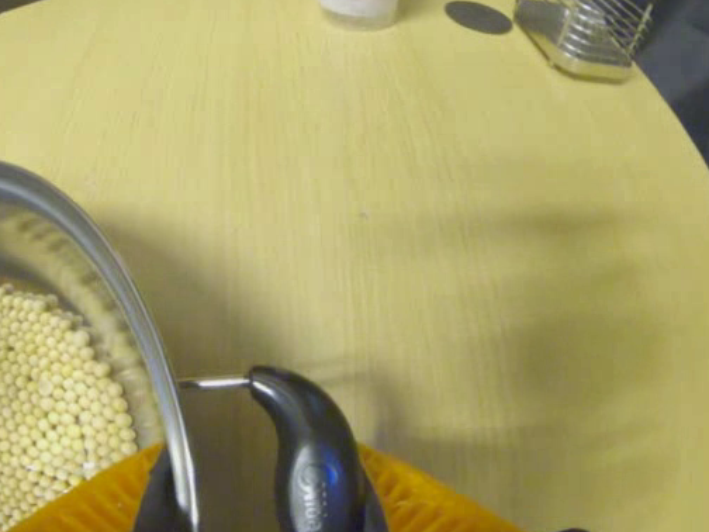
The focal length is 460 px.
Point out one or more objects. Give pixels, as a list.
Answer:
- wire basket (584, 11)

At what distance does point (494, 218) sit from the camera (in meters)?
0.220

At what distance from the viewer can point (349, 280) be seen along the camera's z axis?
0.200 m

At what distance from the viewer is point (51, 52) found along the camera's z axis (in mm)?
277

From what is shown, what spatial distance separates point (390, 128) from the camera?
0.243m

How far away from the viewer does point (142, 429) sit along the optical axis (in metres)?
0.151

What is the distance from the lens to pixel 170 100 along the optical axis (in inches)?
9.75

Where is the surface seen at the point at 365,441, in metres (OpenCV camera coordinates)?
(0.007, 0.079, 0.169)

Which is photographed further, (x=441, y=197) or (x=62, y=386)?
(x=441, y=197)

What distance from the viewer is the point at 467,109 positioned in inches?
10.05

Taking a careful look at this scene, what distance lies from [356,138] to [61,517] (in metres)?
0.232

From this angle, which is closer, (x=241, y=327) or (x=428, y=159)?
(x=241, y=327)

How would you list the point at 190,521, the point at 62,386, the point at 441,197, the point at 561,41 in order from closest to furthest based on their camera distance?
the point at 190,521
the point at 62,386
the point at 441,197
the point at 561,41

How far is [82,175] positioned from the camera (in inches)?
8.58

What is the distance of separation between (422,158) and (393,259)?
71 mm

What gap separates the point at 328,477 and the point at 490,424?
10.0cm

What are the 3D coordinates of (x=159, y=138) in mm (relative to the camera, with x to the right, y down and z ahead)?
(-110, -85, 233)

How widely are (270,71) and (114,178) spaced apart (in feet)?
0.420
